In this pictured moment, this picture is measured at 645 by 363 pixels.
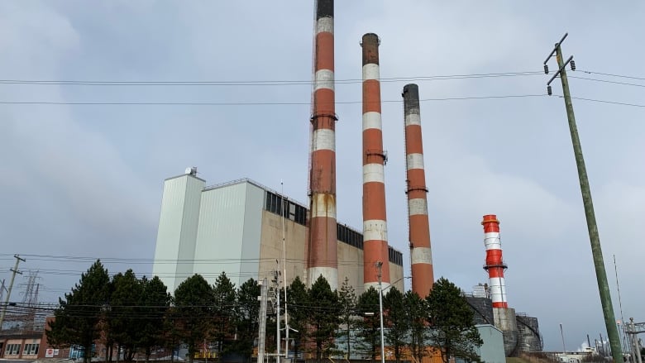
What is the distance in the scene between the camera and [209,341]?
1813 inches

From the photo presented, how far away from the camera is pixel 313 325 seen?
152 feet

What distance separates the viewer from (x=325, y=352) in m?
45.0

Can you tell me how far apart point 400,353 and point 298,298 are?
11210 mm

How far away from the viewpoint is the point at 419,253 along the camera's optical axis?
217ft

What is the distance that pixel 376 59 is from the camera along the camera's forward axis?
71125 millimetres

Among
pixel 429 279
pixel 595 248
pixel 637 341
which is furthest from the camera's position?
pixel 429 279

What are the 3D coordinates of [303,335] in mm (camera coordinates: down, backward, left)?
(14506, -45719, 1833)

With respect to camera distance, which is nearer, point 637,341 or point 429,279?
point 637,341

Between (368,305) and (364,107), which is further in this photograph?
(364,107)

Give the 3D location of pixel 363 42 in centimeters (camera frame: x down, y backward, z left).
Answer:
(-2094, -7306, -617)

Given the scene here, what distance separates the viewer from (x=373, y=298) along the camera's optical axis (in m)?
48.5

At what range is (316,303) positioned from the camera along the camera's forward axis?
4703 centimetres

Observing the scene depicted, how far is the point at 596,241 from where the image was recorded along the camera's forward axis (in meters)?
16.2

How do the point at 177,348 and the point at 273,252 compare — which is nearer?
the point at 177,348

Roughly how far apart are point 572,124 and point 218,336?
3730 cm

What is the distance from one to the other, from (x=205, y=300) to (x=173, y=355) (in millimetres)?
7133

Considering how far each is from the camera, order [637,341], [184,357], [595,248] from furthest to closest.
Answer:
[184,357]
[637,341]
[595,248]

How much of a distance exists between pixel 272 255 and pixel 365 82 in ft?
92.7

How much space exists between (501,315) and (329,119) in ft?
141

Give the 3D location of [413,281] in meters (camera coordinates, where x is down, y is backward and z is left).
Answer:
(13.73, -66.50, -12.42)

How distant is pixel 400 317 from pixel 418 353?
3.59 meters

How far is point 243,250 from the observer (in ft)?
185
